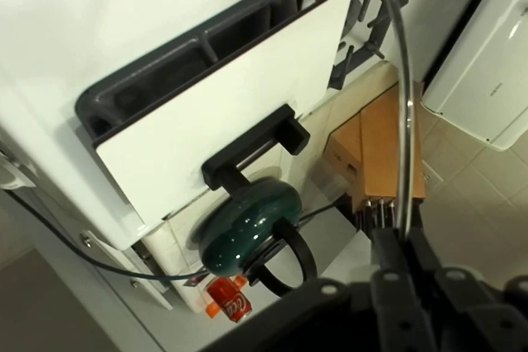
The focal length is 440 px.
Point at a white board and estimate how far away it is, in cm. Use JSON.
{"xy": [155, 155], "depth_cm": 43.5}
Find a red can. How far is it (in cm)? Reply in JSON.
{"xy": [225, 293], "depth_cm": 115.4}
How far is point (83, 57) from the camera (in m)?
0.327
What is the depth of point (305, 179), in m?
1.057
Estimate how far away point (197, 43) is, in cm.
39.8
